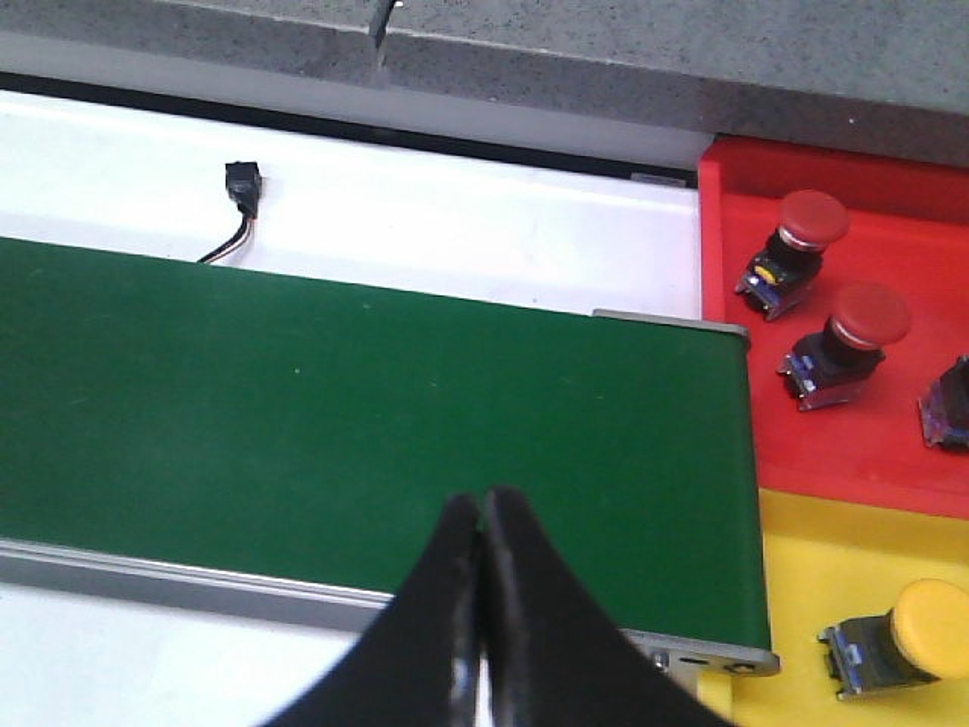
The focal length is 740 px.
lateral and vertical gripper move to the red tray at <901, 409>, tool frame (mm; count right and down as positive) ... +234, +112
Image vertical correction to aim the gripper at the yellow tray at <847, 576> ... down
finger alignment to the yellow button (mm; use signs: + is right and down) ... +160, +133
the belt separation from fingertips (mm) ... 227
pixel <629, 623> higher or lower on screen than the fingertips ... lower
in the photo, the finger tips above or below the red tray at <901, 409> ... below
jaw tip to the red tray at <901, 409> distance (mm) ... 389
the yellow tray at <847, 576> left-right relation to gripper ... right
